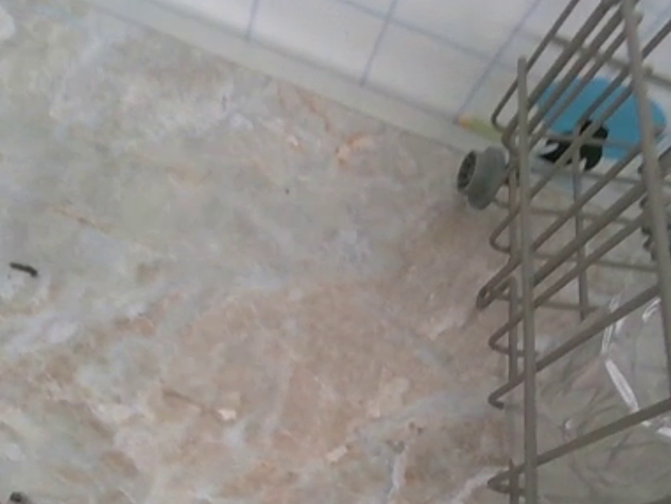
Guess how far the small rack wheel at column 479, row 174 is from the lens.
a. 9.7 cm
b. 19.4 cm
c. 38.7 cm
c
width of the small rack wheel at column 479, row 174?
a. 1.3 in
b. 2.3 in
a
